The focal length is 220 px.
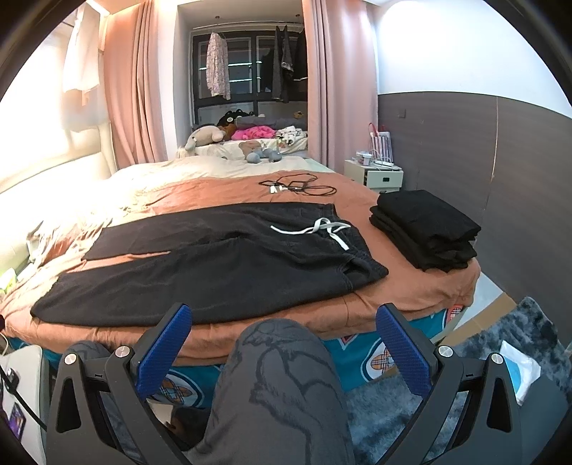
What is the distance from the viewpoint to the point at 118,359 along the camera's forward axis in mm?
62

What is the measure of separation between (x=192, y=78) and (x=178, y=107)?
2.999 ft

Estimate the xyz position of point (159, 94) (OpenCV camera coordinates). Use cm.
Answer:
(-104.1, -125.4, 140.3)

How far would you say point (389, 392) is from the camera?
1.933 ft

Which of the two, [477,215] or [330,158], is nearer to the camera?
[477,215]

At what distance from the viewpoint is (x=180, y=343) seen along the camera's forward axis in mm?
97

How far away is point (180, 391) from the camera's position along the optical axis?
0.423 meters

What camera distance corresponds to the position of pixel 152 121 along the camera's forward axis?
1.448 meters

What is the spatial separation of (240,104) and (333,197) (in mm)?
2225

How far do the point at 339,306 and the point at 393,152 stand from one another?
6.256 feet

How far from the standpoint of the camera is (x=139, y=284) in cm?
45.5

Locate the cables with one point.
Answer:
[297, 186]

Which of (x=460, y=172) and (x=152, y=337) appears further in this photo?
(x=460, y=172)

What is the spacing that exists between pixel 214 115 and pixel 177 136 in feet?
3.071

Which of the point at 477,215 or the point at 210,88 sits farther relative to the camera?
the point at 210,88

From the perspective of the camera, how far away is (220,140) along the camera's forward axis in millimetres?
1737

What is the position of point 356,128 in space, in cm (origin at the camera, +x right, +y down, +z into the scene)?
(66.2, -102.4, 178.9)

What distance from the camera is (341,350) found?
46.0 cm

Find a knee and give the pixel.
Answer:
(282, 361)

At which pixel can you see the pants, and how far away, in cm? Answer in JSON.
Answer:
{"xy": [215, 272], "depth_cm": 49.3}
